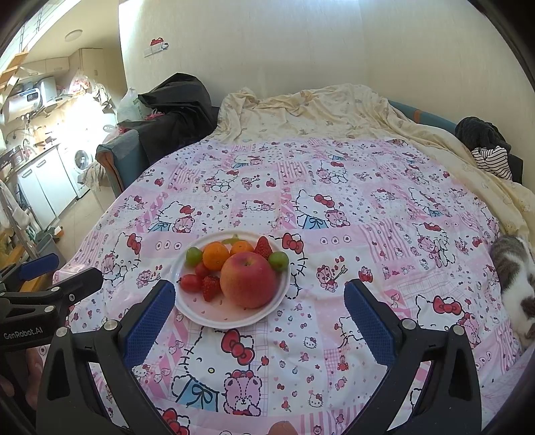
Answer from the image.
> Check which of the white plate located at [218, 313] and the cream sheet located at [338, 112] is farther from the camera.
the cream sheet
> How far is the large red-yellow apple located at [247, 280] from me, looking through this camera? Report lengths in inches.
10.4 in
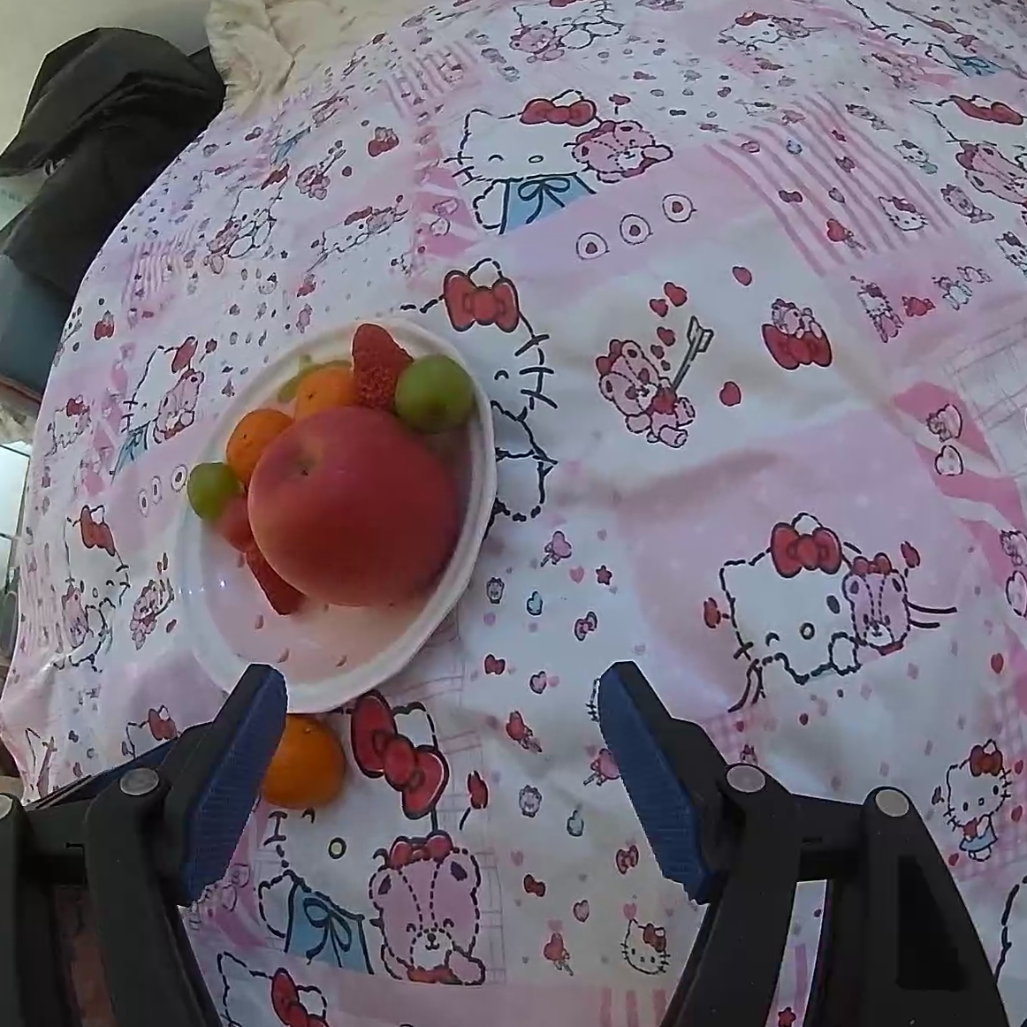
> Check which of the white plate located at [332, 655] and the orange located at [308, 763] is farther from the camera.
the white plate
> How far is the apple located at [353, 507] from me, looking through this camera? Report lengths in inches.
7.5 in
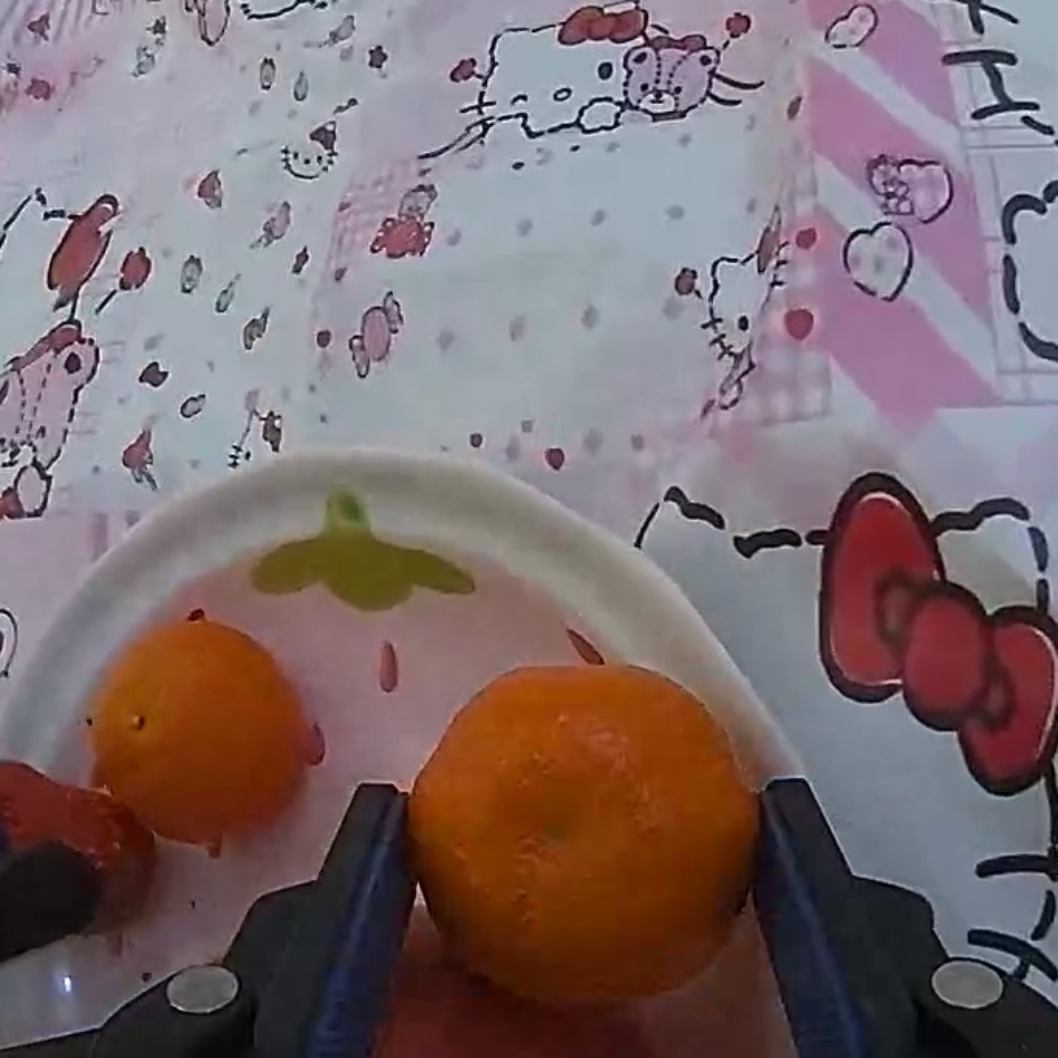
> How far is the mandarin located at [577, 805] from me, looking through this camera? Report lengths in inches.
4.0 in
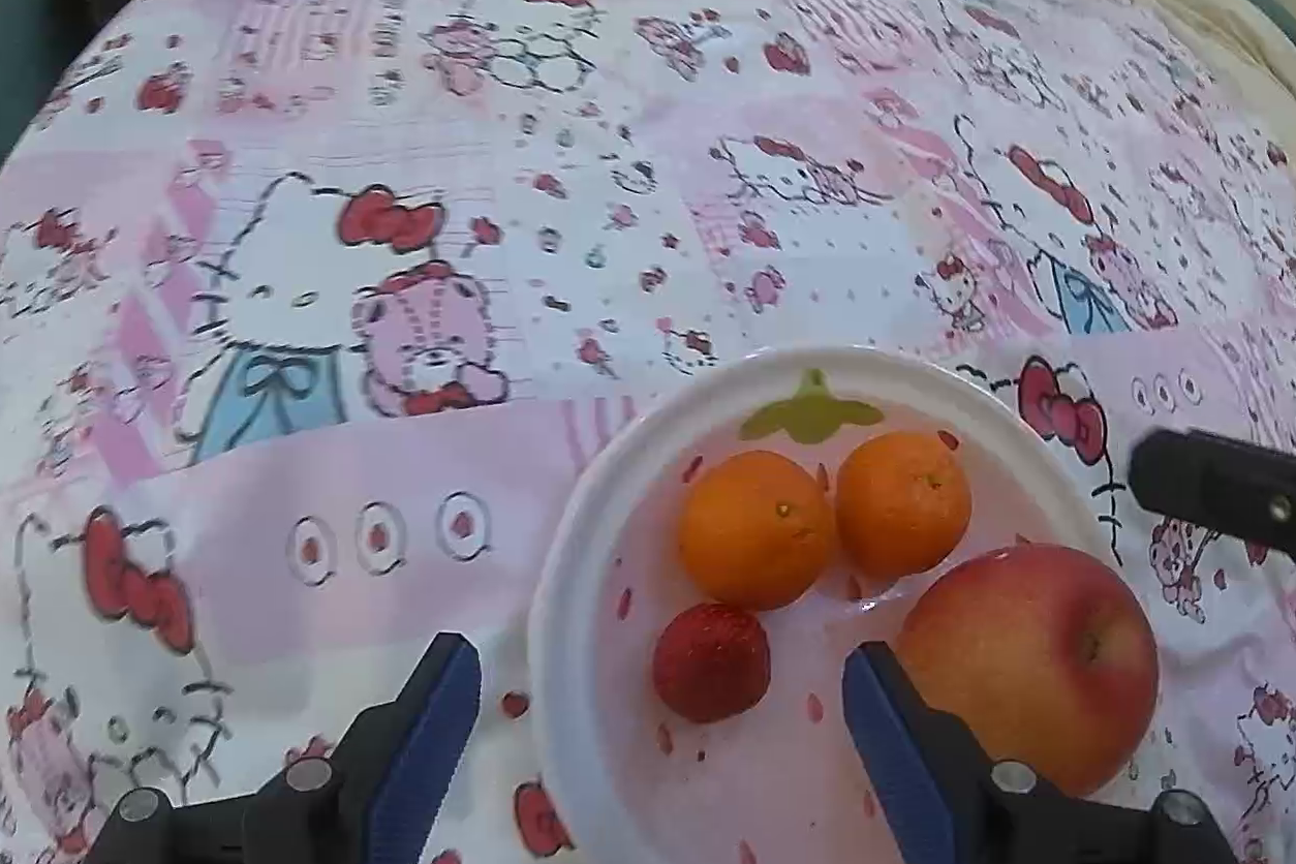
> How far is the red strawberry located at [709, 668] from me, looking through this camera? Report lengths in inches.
6.2 in
